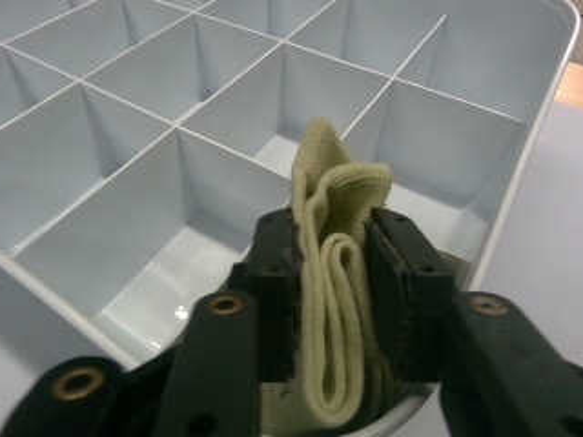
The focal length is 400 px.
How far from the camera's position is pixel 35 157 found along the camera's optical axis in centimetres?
18.2

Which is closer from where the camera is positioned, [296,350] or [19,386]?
[296,350]

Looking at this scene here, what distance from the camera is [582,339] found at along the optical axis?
168mm

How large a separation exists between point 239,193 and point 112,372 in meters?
0.120

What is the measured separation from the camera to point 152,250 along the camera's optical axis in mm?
185

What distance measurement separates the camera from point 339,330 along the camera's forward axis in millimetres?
74

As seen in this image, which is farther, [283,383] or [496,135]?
[496,135]

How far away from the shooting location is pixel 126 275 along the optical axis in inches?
6.96

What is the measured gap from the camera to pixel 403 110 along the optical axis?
0.619ft

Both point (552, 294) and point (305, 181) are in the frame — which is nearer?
point (305, 181)

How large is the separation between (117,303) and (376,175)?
0.136 m

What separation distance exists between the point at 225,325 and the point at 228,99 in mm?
144

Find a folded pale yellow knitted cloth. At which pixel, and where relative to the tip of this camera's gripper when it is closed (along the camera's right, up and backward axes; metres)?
(334, 264), offset (-0.002, -0.003, 0.032)

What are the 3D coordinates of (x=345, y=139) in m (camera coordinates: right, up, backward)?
(0.022, 0.032, -0.161)

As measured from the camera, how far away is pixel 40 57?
0.732 ft

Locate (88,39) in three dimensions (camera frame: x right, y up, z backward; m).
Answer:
(-0.124, 0.110, -0.242)

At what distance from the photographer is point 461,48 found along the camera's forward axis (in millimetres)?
226
